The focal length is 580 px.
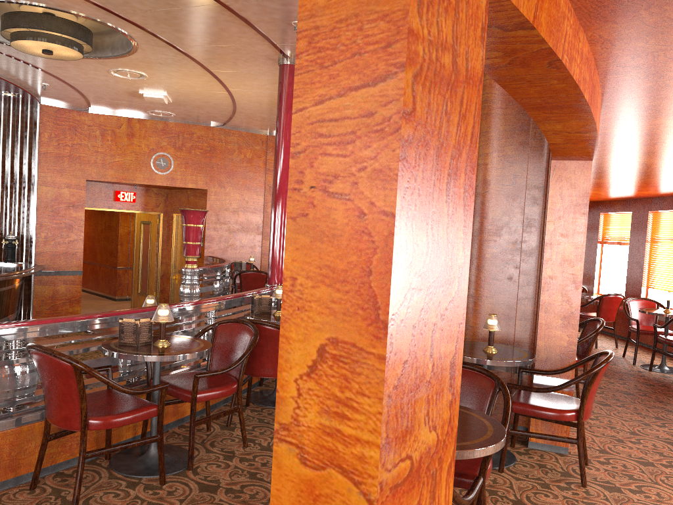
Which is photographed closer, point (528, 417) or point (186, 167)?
point (528, 417)

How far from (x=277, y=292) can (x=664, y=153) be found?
3349mm

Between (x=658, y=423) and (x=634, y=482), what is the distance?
1.56 metres

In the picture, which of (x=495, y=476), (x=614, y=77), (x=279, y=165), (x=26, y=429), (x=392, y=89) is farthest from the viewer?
(x=279, y=165)

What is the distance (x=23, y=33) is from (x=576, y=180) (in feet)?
16.3

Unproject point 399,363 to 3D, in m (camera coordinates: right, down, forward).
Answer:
(0.12, 0.19, 1.11)

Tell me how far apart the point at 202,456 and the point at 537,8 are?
3.17 m

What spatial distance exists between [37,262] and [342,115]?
9465 millimetres

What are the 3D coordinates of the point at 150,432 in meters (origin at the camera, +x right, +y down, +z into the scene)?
(-1.13, 1.05, 3.54)

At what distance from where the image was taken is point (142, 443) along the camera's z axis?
3145 millimetres

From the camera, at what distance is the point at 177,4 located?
15.4 ft

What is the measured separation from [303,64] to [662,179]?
6397 mm

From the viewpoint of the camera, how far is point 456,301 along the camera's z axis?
1.29 m

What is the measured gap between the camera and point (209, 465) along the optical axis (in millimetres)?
3545

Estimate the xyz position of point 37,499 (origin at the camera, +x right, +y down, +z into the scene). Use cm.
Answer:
(-154, 123, 299)

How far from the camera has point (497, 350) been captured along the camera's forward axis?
394 centimetres

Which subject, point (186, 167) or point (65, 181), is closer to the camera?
point (65, 181)

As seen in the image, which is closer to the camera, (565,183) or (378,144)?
(378,144)

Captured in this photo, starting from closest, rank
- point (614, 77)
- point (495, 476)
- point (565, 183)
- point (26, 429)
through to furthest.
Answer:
point (614, 77) < point (26, 429) < point (495, 476) < point (565, 183)

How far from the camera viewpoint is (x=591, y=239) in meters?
10.4

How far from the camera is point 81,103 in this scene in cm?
916

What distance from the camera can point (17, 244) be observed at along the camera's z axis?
9098mm

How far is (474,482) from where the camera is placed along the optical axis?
2.15 meters
